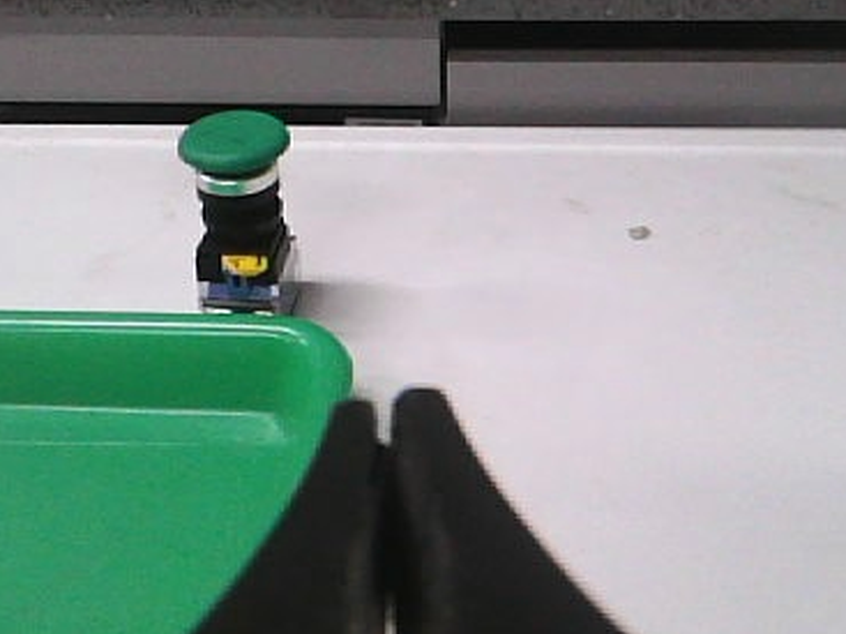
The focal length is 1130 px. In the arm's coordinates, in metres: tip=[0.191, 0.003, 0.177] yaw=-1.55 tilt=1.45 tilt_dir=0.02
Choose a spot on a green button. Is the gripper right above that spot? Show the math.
Green button: at (238, 141)
Going straight down, the gripper lands: below the picture
Gap right in the picture ≈ -0.055 m
Gap up in the picture ≈ 0.256 m
Picture right, in the arm's axes = (cos(yaw), sin(yaw)) = (cos(-1.55), sin(-1.55)) = (0.021, -1.000)
Picture up, in the arm's axes = (-sin(yaw), cos(yaw)) = (1.000, 0.021)
Move = gap right × picture right + gap up × picture up = -0.055 × (0.021, -1.000) + 0.256 × (1.000, 0.021) = (0.255, 0.060) m
New position = tip + move = (0.191, 0.003) + (0.255, 0.060) = (0.446, 0.063) m
Distance to move = √(0.255² + 0.060²) = 0.262 m
Lined up (within 0.02 m)? 0.262 ≥ 0.02, so no
